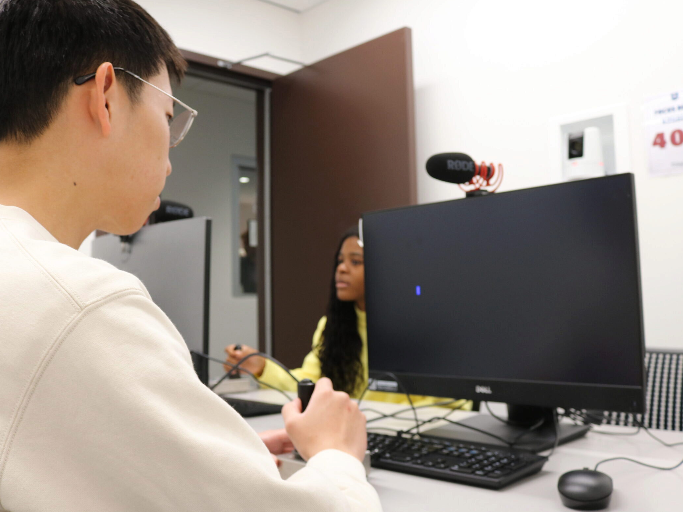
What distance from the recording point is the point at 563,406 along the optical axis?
3.36 feet

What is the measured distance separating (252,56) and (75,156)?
3.04 m

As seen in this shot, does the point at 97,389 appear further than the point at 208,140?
No

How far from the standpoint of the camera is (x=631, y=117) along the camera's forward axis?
2.35m

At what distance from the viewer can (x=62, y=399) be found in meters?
0.47

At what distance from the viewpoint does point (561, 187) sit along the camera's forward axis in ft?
3.44

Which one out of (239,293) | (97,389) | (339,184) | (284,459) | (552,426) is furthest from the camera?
(239,293)

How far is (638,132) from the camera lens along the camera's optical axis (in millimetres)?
2322

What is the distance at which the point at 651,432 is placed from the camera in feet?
3.99

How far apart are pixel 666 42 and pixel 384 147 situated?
1276 millimetres

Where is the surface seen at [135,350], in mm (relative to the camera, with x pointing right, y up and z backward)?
(-164, -75, -493)

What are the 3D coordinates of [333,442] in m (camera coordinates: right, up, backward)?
(-0.01, -0.24, -0.78)

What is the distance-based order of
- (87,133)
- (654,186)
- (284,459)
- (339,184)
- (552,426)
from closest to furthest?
(87,133), (284,459), (552,426), (654,186), (339,184)

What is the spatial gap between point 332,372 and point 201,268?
1025 mm

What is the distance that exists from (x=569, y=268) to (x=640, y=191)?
1.52 meters

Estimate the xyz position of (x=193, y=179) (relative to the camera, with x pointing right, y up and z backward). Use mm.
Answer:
(-1173, 610, -4885)

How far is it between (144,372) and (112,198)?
0.28 metres

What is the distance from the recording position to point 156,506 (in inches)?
19.3

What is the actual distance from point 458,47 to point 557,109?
64 cm

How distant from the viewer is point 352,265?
244 centimetres

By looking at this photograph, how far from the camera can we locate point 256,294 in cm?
488

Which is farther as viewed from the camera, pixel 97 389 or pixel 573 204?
pixel 573 204

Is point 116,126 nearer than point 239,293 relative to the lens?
Yes
